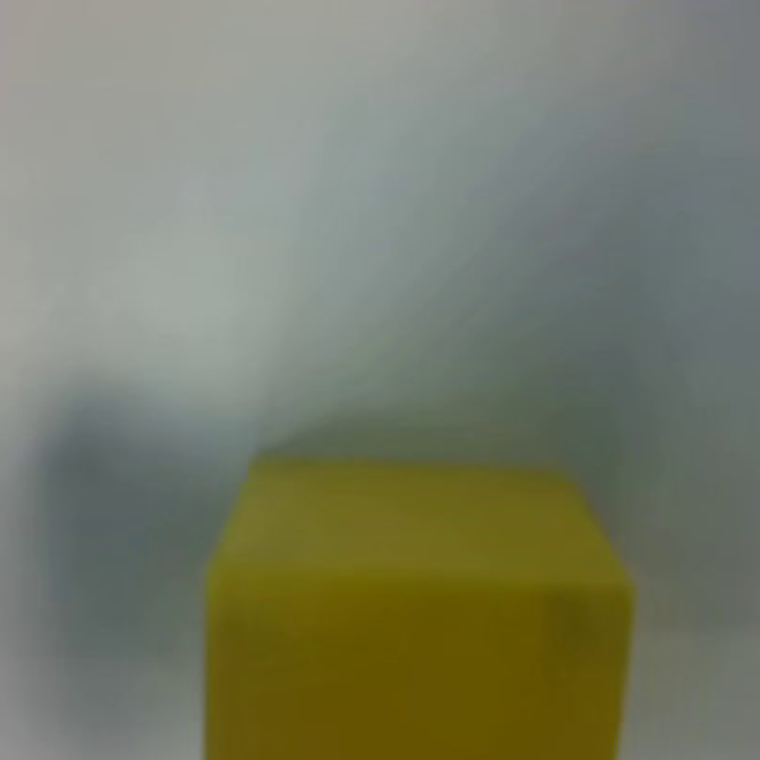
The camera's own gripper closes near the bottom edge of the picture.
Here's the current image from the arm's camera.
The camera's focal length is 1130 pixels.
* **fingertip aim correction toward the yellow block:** 0 mm to the right; 18 mm up.
